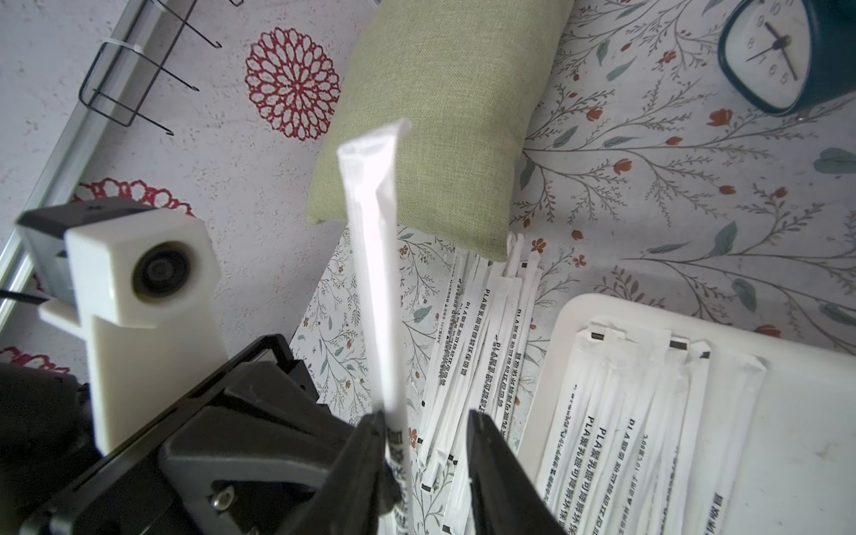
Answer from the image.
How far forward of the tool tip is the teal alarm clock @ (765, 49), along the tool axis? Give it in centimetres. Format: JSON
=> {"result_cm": 20.9}
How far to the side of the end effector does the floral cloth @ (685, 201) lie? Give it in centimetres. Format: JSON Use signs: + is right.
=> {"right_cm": 22.0}
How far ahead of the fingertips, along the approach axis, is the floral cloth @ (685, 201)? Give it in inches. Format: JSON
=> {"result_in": 7.4}
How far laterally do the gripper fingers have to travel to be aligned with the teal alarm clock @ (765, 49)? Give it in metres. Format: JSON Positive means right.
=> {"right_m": 0.257}
